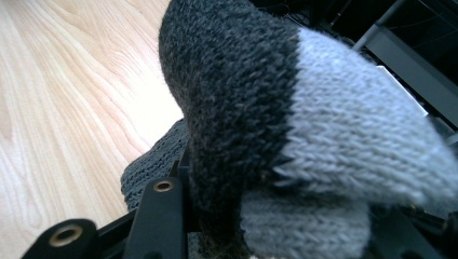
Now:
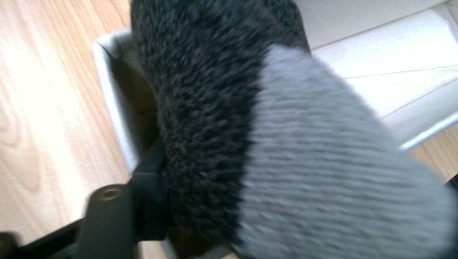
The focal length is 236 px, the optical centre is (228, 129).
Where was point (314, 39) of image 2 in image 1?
hidden
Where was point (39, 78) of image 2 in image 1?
[67, 183]
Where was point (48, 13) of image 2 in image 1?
[75, 137]
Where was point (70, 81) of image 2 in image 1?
[90, 183]
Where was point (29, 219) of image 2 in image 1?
out of view
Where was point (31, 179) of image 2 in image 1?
out of view
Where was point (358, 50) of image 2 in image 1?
hidden
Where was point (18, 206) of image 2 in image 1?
out of view
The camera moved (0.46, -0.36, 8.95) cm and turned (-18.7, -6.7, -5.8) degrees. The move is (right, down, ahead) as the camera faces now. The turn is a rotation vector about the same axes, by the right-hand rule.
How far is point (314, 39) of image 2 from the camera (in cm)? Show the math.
Match in image 1: hidden, so can't triangulate
Depth ≈ 24.8 cm
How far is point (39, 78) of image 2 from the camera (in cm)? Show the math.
Match in image 1: (67, 183)
Lens distortion: small
Corrected for the turn = (67, 183) rotated by (18.7, 6.7, 5.8) degrees = (105, 90)
Parallax in x = 105 - 39 = 66 px
Pixels from centre = 105 - 228 = -123 px
Depth = (focal length * move right - pixels from centre * move ahead) / parallax = (236 * 0.46 - (-123) * 8.95) / 66 = (108.56 - (-1100.85)) / 66 = 1209.41 / 66 = 18.3 cm
